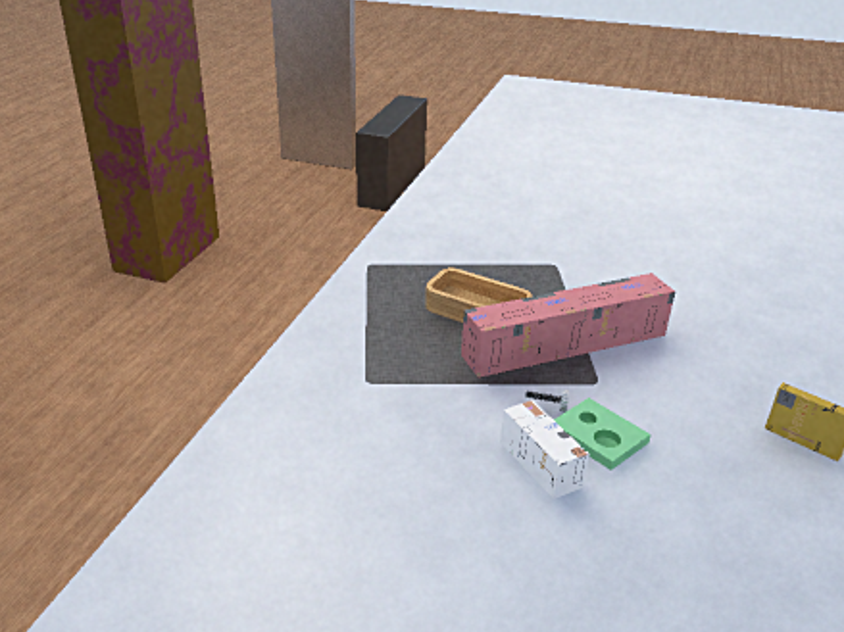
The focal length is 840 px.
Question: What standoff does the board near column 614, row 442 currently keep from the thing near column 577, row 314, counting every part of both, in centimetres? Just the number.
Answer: 9

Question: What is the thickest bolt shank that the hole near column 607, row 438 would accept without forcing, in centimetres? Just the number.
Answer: 3

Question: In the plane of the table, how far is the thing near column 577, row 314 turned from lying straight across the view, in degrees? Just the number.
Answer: 23

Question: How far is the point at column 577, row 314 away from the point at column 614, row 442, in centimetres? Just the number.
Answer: 17

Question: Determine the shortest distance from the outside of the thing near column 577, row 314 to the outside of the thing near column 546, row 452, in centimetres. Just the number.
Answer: 11

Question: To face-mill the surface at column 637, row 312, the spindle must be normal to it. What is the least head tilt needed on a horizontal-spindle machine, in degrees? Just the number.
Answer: 0

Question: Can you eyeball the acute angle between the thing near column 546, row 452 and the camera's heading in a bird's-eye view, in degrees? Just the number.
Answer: 31

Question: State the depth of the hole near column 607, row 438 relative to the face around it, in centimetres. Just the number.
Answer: 1

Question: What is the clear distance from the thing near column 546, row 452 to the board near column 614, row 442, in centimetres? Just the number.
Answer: 2

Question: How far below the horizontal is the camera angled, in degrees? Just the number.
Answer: 33

